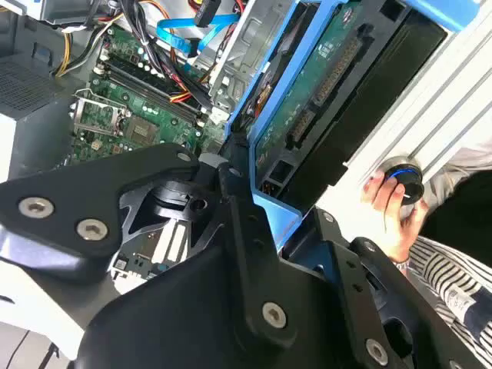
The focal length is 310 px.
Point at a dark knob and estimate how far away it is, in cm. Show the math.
Location: (407, 173)
Edge pixels: (397, 165), (419, 198)
Size in pixels = √((419 - 397)² + (198 - 165)²) = 40 px
True size ≈ 6.1 cm
Distance from the camera = focal length × true size / size in pixels = 310 × 6.1 / 40 = 47.3 cm
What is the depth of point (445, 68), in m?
0.420
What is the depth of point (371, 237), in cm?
50.7
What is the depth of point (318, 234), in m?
0.110
